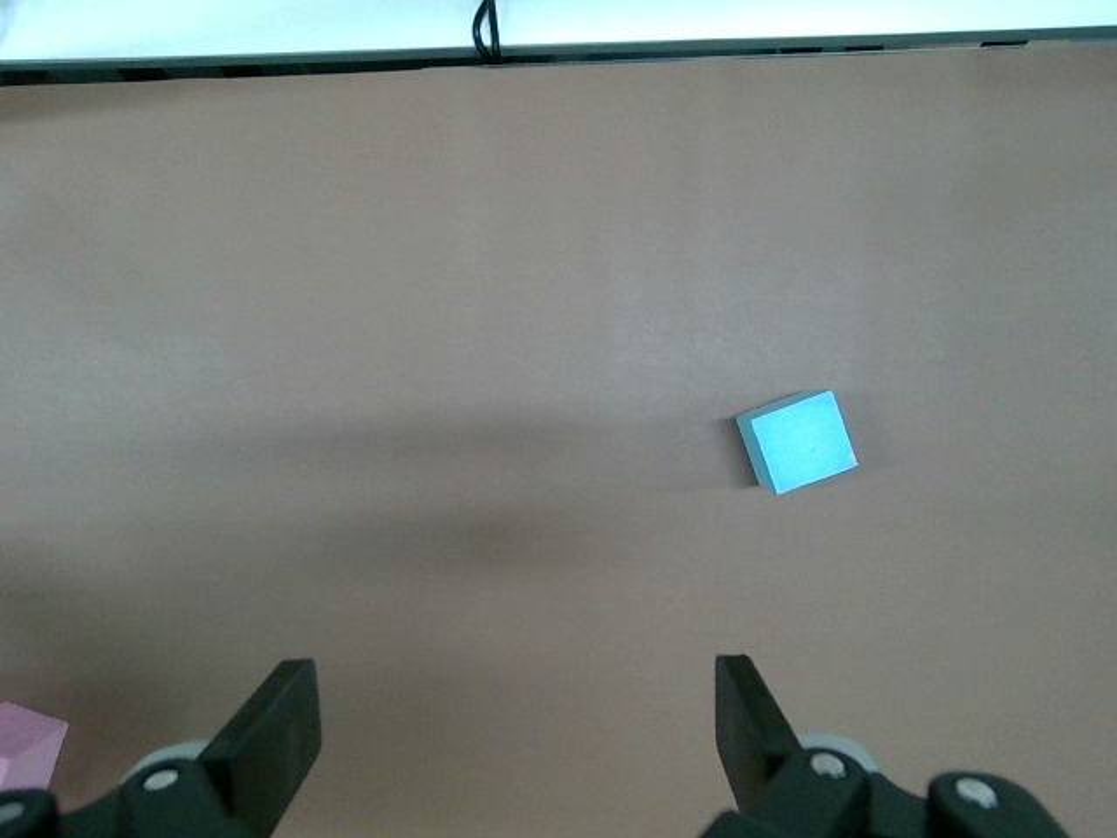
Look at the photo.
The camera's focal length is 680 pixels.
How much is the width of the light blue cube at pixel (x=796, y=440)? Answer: Maybe 69 mm.
